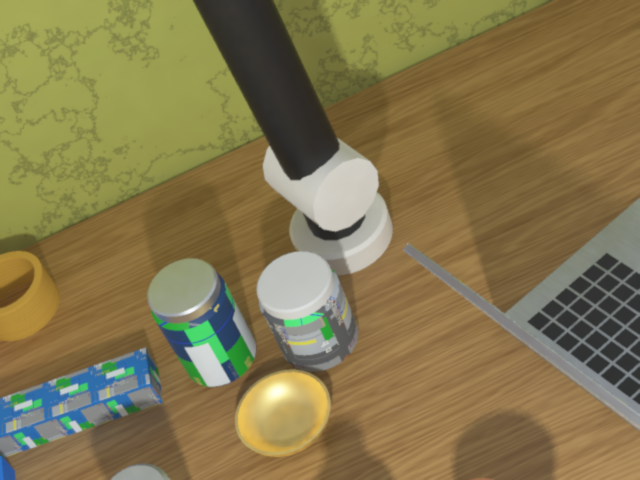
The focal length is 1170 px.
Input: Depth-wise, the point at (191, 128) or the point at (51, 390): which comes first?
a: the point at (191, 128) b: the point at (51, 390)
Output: b
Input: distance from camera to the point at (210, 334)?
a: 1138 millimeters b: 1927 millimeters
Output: a
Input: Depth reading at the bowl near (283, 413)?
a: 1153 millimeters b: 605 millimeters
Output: a
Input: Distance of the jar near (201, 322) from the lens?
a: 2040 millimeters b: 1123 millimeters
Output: b
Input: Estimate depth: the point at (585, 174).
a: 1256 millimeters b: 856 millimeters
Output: a
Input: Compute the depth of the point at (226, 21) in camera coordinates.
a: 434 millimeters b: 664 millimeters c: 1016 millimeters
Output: c
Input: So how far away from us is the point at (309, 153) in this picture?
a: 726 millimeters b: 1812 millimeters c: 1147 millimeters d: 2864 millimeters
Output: c
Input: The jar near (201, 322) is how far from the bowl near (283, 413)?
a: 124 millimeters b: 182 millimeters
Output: a
